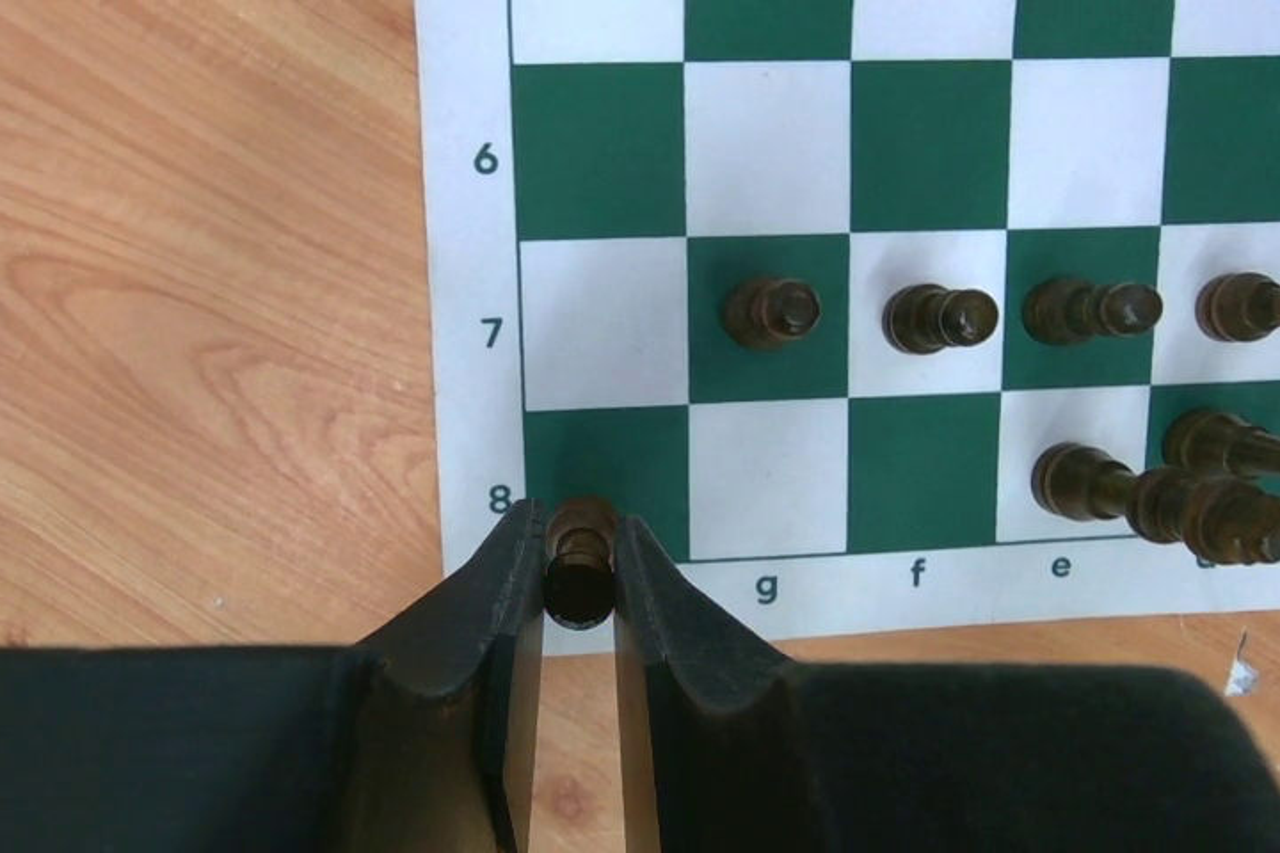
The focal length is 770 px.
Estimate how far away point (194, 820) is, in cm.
2.9
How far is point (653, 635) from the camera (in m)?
0.09
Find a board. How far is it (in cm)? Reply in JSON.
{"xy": [864, 146], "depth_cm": 16.9}
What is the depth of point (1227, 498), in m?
0.14
